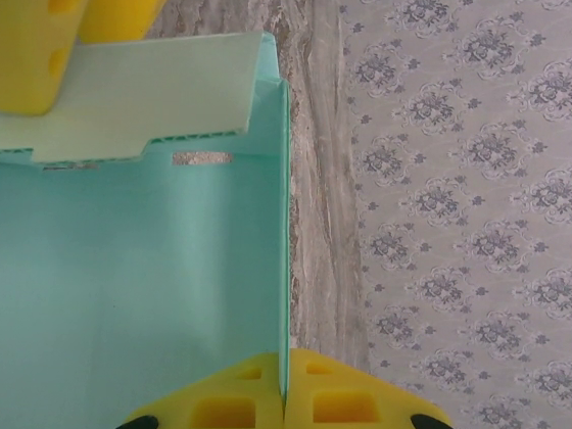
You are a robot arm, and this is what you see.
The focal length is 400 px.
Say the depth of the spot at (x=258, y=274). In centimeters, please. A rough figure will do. About 12 centimeters from the camera.
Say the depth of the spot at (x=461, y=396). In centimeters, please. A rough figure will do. About 54 centimeters from the camera.
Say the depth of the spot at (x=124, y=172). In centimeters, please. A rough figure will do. About 13 centimeters from the camera.
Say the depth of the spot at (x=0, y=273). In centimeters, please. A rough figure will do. About 13 centimeters from the camera.
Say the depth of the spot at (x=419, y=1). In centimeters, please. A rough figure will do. About 48 centimeters from the camera.
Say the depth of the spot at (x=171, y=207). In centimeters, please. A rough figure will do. About 13 centimeters from the camera.
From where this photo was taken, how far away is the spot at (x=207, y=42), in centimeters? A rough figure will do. It's 8 centimeters away.
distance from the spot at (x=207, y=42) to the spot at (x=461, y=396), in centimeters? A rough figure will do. roughly 60 centimeters
